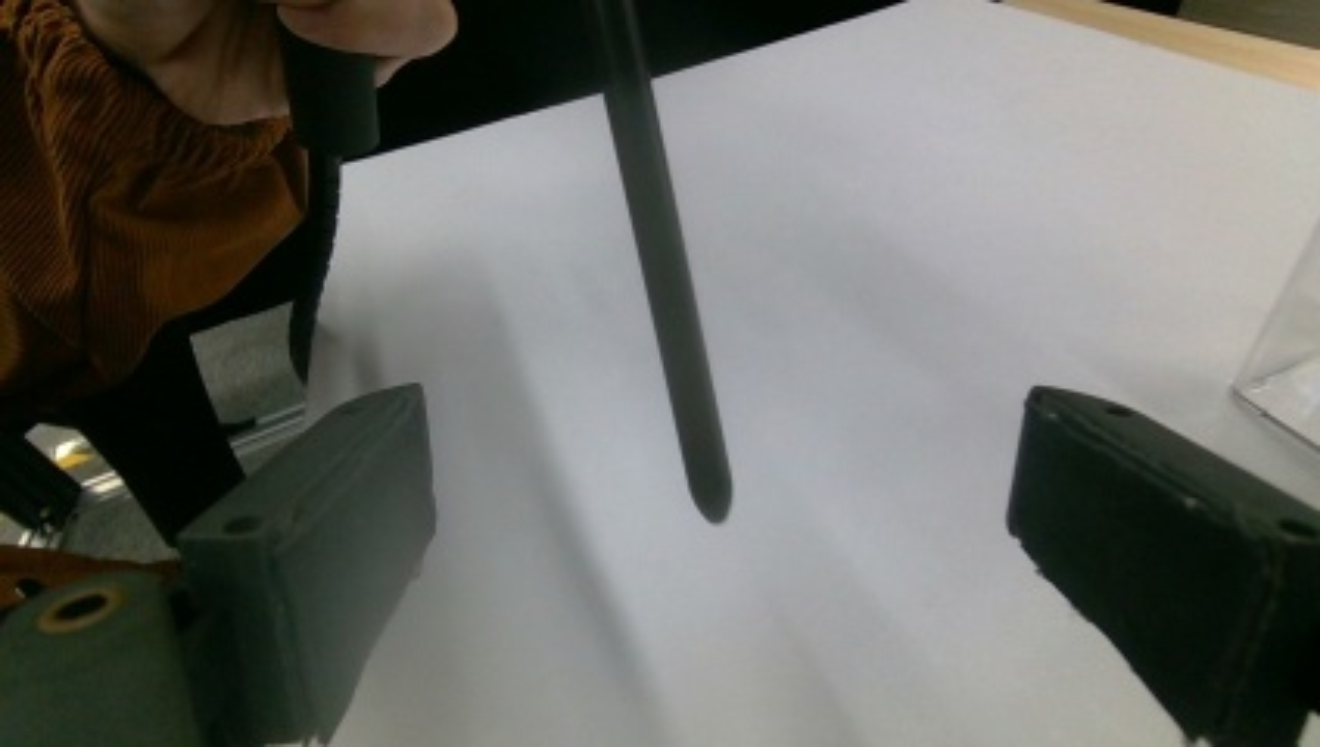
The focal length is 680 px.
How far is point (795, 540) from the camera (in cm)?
20.0
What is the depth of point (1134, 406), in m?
0.214
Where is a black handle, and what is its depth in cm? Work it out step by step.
Location: (328, 76)
Edge pixels: (326, 49), (338, 154)
Size in the image = sqrt((338 - 326)**2 + (154 - 49)**2) = 106 px
True size ~ 2.9 cm
Distance = focal length * true size / size in the image = 680 * 2.9 / 106 = 18.6 cm
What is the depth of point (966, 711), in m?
0.158
